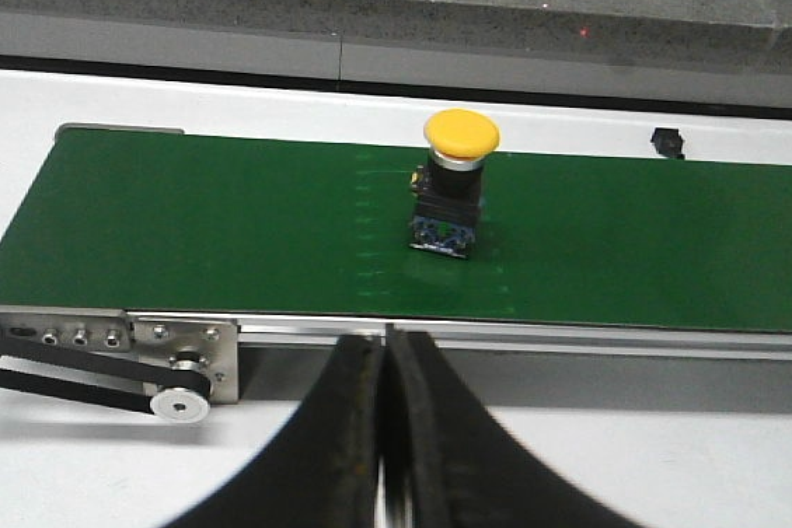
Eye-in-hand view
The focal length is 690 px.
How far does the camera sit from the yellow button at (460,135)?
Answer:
33.7 centimeters.
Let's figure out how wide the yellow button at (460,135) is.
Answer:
roughly 3.6 centimeters
